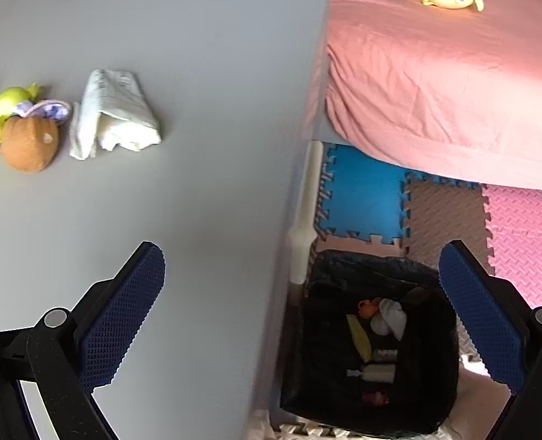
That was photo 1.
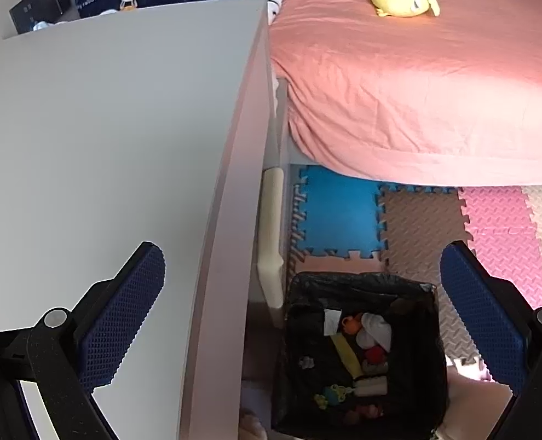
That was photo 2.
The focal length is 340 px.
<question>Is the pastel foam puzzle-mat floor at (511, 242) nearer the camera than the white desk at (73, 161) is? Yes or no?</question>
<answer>no</answer>
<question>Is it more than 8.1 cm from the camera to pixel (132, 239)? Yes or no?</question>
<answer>yes</answer>
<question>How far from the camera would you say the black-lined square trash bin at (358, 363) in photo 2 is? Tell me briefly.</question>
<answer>About 77.2 cm from the camera.</answer>
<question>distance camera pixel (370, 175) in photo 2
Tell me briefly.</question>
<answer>Somewhere near 98.8 cm.</answer>
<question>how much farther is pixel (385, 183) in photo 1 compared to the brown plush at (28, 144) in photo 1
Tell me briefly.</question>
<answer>Looks like 87.7 cm.</answer>
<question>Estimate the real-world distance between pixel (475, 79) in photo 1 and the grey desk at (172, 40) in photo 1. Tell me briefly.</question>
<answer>Somewhere around 74.5 cm.</answer>
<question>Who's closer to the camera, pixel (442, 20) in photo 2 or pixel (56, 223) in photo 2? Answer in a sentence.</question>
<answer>Pixel (56, 223) in photo 2 is closer to the camera.</answer>
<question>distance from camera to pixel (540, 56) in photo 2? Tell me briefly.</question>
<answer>Roughly 71.4 cm from the viewpoint.</answer>
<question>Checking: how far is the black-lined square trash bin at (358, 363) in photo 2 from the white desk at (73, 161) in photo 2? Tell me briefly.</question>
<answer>About 76.9 cm apart.</answer>
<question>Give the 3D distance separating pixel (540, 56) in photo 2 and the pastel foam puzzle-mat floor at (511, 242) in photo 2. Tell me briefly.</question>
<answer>About 62.3 cm apart.</answer>
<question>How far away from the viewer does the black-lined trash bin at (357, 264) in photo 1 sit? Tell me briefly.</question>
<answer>About 70.7 cm from the camera.</answer>
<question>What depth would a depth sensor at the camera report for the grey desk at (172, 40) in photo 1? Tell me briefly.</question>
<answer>24.3 cm.</answer>
